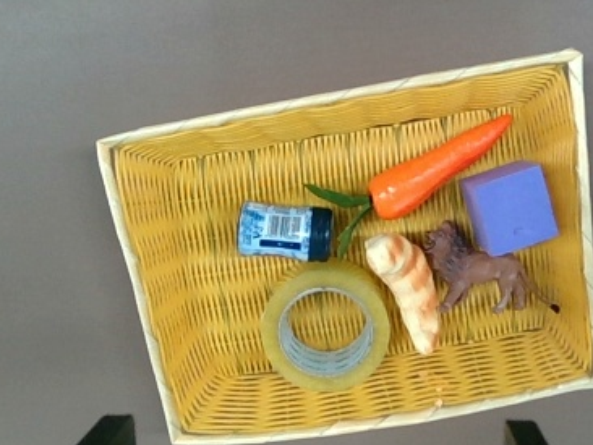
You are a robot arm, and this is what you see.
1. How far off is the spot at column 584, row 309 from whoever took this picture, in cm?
52.0
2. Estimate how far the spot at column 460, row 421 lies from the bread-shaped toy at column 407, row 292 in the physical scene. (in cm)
16.8
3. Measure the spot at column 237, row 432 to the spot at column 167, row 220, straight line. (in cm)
20.0
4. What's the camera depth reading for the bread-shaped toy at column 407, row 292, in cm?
53.3
